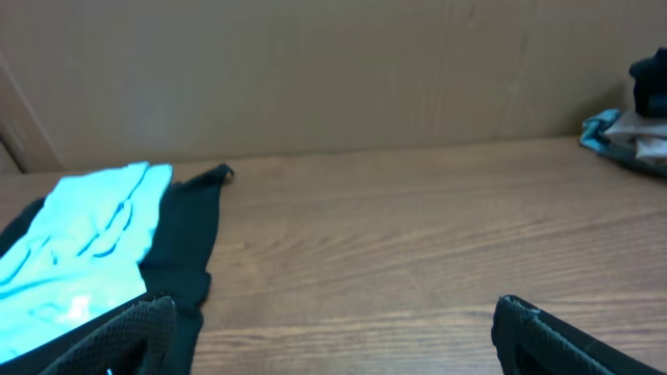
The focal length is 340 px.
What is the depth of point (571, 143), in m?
0.614
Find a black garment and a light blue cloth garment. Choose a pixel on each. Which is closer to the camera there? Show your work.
Black garment: pixel (647, 69), depth ~ 45.4 cm
Light blue cloth garment: pixel (70, 276), depth ~ 31.4 cm
Depths: 31.4 < 45.4
Closer to the camera: light blue cloth garment
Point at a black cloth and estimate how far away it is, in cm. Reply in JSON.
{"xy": [172, 267], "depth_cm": 35.4}
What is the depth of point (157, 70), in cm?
52.0
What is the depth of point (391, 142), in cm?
62.3
